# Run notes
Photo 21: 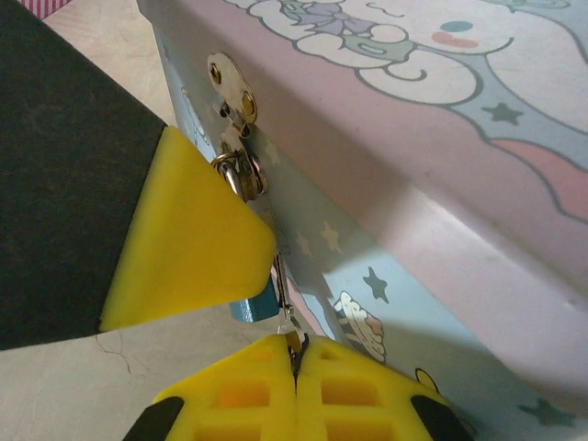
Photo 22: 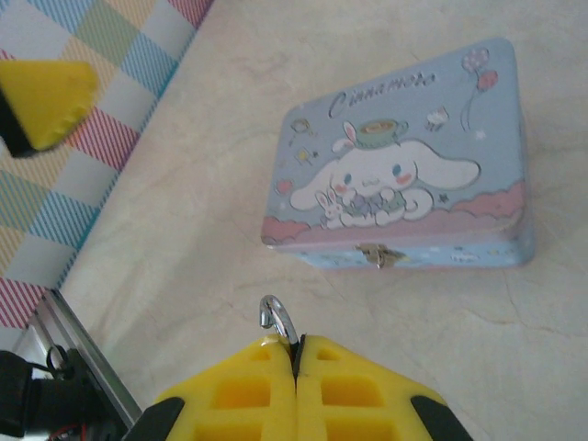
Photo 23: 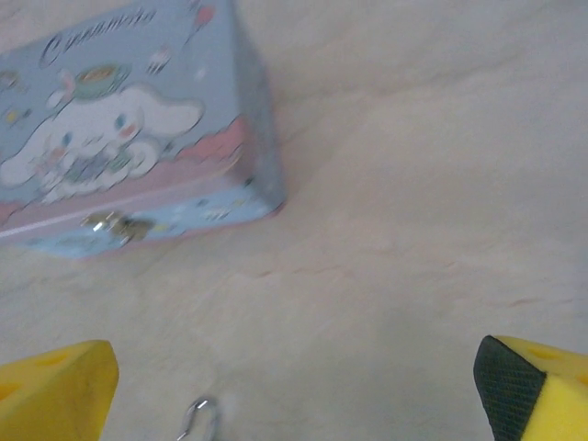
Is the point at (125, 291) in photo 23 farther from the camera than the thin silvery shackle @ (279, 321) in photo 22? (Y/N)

Y

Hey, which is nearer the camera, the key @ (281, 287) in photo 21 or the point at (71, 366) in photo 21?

The key @ (281, 287) in photo 21

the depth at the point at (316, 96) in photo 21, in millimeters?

Approximately 59mm

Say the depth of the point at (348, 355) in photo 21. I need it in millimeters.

Approximately 79mm

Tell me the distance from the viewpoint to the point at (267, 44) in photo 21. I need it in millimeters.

Approximately 71mm

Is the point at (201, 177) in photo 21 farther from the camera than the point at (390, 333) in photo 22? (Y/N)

N

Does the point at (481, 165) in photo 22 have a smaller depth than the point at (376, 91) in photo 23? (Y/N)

Y

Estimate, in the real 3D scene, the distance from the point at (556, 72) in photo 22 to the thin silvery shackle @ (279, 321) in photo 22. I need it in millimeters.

Approximately 297mm

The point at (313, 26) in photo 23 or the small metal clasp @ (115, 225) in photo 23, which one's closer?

The small metal clasp @ (115, 225) in photo 23

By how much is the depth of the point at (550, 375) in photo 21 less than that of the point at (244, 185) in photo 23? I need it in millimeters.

141mm

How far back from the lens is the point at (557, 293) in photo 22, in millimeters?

Approximately 216mm

